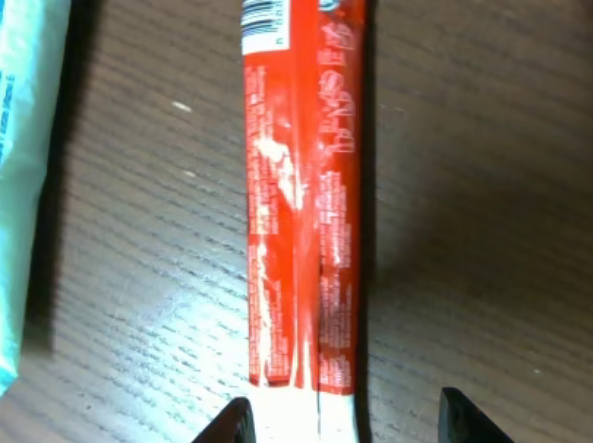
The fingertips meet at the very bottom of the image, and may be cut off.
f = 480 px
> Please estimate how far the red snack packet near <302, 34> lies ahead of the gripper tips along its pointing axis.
That'd be 46 millimeters.
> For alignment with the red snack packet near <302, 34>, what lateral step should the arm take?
For the red snack packet near <302, 34>: 8 millimeters to the left.
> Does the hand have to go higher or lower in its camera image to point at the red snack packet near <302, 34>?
That's a move up.
